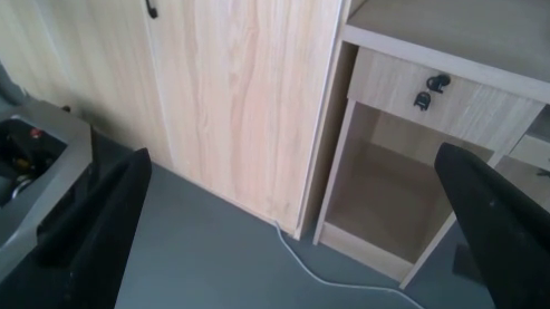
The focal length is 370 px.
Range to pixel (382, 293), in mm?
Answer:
1007 mm
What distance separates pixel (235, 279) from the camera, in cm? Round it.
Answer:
100 cm
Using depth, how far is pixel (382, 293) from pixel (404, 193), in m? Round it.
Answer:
0.29 m
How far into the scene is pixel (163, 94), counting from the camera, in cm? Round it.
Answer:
94 cm
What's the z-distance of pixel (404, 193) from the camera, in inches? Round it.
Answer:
43 in
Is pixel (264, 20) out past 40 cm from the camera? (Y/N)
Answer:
Y
